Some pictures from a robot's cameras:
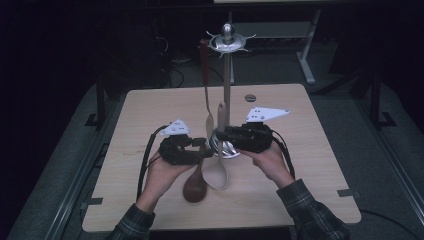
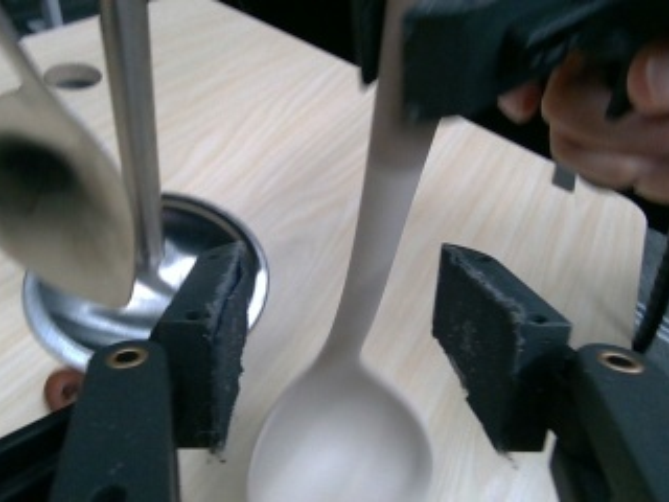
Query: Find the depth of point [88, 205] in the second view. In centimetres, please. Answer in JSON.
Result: {"result_cm": 15.6}
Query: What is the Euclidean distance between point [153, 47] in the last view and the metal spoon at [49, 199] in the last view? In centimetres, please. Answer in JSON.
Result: {"result_cm": 37.7}
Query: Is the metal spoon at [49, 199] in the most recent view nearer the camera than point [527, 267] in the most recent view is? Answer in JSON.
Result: {"result": true}
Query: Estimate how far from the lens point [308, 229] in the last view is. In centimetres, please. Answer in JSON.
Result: {"result_cm": 34.7}
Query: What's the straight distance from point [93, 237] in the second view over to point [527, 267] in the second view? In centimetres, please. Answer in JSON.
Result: {"result_cm": 32.4}
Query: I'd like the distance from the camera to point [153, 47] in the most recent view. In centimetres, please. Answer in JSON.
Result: {"result_cm": 46.8}
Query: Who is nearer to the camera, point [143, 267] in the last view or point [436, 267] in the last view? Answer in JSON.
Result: {"result": "point [143, 267] in the last view"}
